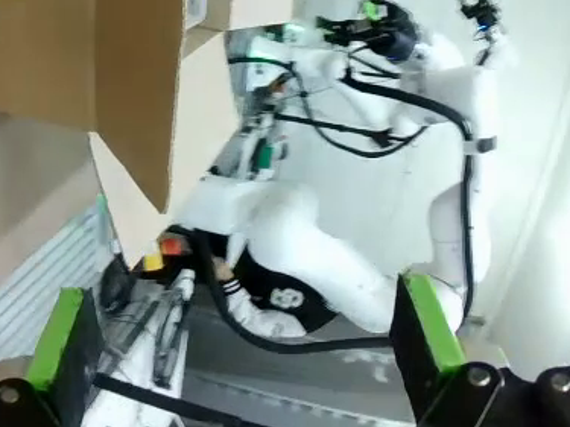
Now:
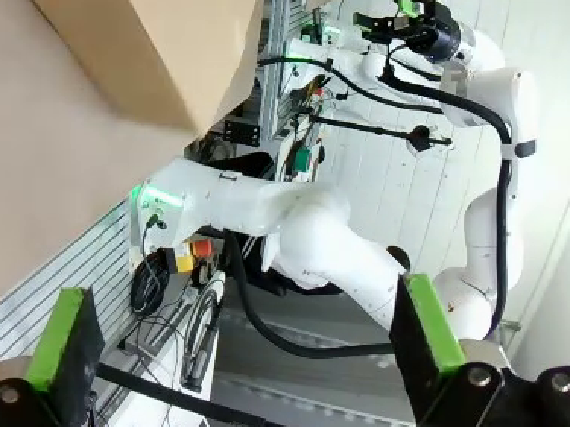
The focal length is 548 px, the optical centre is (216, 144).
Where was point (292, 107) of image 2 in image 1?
[256, 104]
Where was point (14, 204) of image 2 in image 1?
out of view
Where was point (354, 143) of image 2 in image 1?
[317, 140]
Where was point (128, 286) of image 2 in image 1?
[97, 285]
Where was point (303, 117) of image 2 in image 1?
[266, 115]
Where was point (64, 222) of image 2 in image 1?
[39, 223]
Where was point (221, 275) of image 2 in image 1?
[189, 273]
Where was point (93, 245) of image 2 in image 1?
[63, 245]
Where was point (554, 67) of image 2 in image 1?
[516, 66]
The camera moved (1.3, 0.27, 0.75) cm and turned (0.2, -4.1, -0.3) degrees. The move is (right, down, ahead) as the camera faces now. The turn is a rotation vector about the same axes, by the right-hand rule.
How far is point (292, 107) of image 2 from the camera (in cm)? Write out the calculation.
In image 1: (256, 104)
Lens distortion: small
Corrected for the turn = (256, 104) rotated by (-0.2, 4.1, 0.3) degrees = (296, 106)
Disparity in x = 296 - 292 = 4 px, too small to triangulate
Estimated depth: about 242.0 cm
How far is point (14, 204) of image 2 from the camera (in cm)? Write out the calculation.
In image 1: out of view, so can't triangulate
Estimated depth: about 47.0 cm
